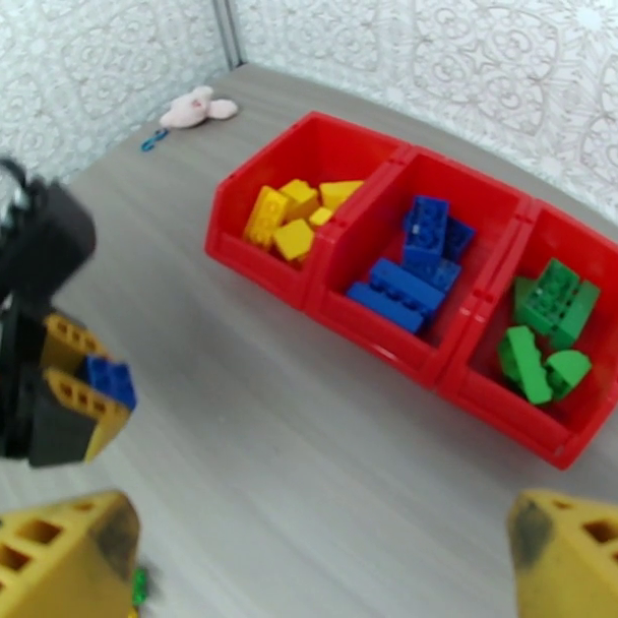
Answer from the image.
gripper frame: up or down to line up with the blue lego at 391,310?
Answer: down
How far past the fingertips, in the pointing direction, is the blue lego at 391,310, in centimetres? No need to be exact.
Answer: 23
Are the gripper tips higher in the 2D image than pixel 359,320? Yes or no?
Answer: no
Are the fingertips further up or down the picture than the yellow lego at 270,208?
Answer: down
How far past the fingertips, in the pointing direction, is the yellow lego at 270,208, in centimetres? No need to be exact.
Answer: 33
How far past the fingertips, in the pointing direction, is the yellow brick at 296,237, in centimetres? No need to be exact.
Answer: 31
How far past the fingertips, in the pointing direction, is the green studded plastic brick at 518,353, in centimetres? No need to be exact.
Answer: 19
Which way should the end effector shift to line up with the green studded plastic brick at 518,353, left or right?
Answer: right
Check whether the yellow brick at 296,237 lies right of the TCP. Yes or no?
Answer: no
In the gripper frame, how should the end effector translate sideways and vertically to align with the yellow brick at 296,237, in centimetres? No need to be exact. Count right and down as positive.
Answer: [-3, 3]
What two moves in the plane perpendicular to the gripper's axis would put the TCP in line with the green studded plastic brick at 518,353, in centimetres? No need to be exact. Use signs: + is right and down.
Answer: [14, 8]
